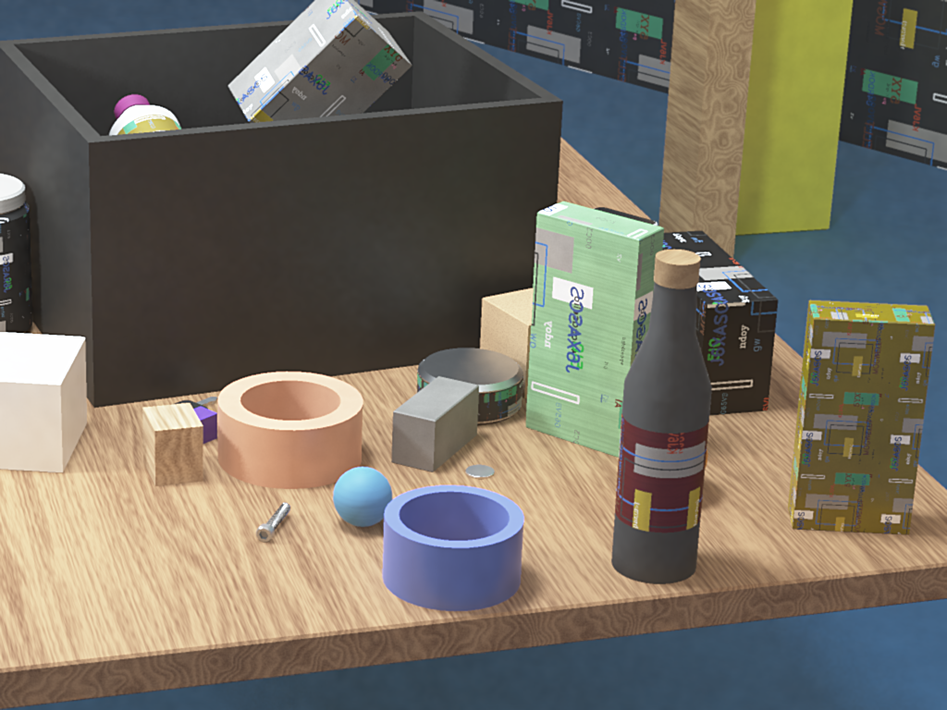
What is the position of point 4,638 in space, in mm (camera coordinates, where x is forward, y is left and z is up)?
(1556, 305, -184)

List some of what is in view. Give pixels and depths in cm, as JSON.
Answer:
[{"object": "block", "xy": [172, 444], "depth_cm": 176.4}, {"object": "box", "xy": [587, 321], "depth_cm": 183.1}]

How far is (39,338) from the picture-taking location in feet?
6.022

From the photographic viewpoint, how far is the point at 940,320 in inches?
150.64

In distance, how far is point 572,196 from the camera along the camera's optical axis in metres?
2.431

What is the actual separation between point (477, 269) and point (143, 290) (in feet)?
0.945

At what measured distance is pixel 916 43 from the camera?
14.864ft

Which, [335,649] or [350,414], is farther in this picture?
[350,414]

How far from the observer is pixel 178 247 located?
1877 mm

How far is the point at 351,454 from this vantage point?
70.82 inches

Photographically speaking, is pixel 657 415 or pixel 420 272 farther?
pixel 420 272

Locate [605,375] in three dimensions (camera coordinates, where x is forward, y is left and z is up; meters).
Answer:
(1.836, -0.101, -0.016)

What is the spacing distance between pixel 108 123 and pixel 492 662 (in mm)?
916

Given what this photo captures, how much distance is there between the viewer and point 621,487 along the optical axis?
165.5 centimetres

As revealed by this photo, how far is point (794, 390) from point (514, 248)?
262 mm

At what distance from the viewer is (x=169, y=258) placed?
1877 mm

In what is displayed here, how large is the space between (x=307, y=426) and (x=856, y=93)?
3.061 metres

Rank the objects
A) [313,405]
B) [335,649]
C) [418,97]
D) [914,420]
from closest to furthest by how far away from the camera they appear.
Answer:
[335,649], [914,420], [313,405], [418,97]
